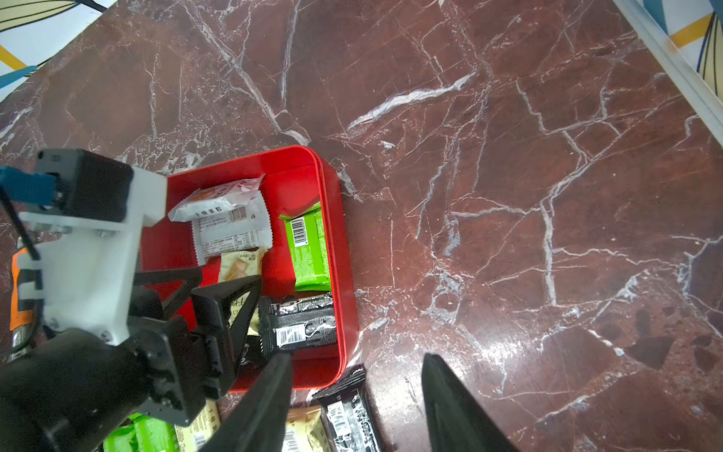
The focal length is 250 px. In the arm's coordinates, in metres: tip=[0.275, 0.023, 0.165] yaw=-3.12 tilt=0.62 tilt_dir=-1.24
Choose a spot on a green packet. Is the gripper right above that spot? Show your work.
Green packet: pixel (305, 234)
Spot straight below the gripper: (391, 299)
Gap right in the picture ≈ -0.082 m
Gap up in the picture ≈ 0.059 m
Picture right, in the arm's axes = (cos(yaw), sin(yaw)) = (cos(-3.12), sin(-3.12)) = (-1.000, -0.022)
Picture up, in the arm's axes = (-sin(yaw), cos(yaw)) = (0.022, -1.000)
Move = gap right · picture right + gap up · picture up = -0.082 · (-1.000, -0.022) + 0.059 · (0.022, -1.000) = (0.083, -0.057) m
Goal = tip + move = (0.275, 0.023) + (0.083, -0.057) = (0.358, -0.034) m
Length of the move = √(0.083² + (-0.057)²) = 0.101 m
Lined up (within 0.02 m)? 0.101 ≥ 0.02, so no
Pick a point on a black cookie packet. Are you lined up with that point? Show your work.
Black cookie packet: pixel (342, 399)
Spot straight below the gripper: (391, 299)
Gap right in the picture ≈ -0.045 m
Gap up in the picture ≈ -0.084 m
Picture right, in the arm's axes = (cos(yaw), sin(yaw)) = (cos(-3.12), sin(-3.12)) = (-1.000, -0.022)
Picture up, in the arm's axes = (-sin(yaw), cos(yaw)) = (0.022, -1.000)
Move = gap right · picture right + gap up · picture up = -0.045 · (-1.000, -0.022) + (-0.084) · (0.022, -1.000) = (0.043, 0.085) m
Goal = tip + move = (0.275, 0.023) + (0.043, 0.085) = (0.318, 0.108) m
Length of the move = √(0.043² + 0.085²) = 0.095 m
Lined up (within 0.02 m)? 0.095 ≥ 0.02, so no
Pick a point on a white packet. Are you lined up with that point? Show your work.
White packet: pixel (237, 229)
Spot straight below the gripper: (391, 299)
Gap right in the picture ≈ -0.159 m
Gap up in the picture ≈ 0.063 m
Picture right, in the arm's axes = (cos(yaw), sin(yaw)) = (cos(-3.12), sin(-3.12)) = (-1.000, -0.022)
Picture up, in the arm's axes = (-sin(yaw), cos(yaw)) = (0.022, -1.000)
Move = gap right · picture right + gap up · picture up = -0.159 · (-1.000, -0.022) + 0.063 · (0.022, -1.000) = (0.160, -0.060) m
Goal = tip + move = (0.275, 0.023) + (0.160, -0.060) = (0.435, -0.037) m
Length of the move = √(0.160² + (-0.060)²) = 0.171 m
Lined up (within 0.02 m)? 0.171 ≥ 0.02, so no
